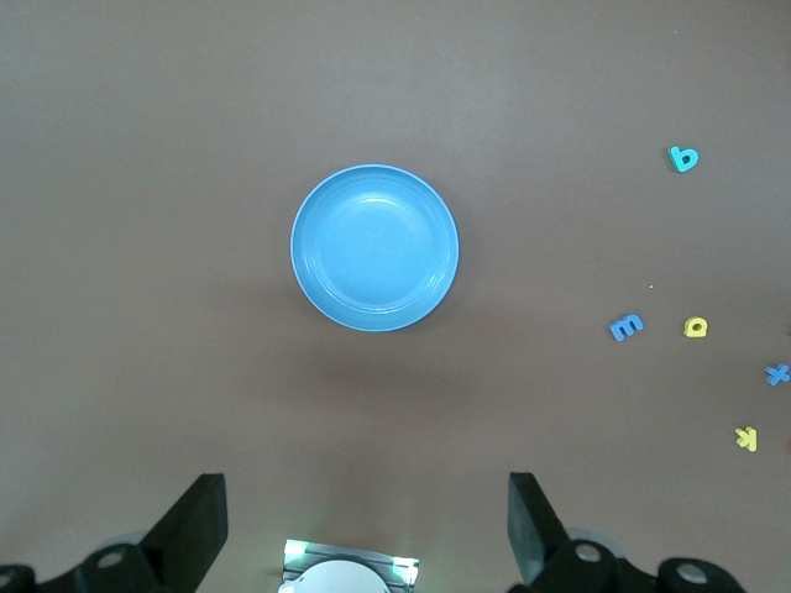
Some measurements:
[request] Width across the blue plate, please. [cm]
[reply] 19.7cm
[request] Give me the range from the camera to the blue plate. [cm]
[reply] 57.9cm
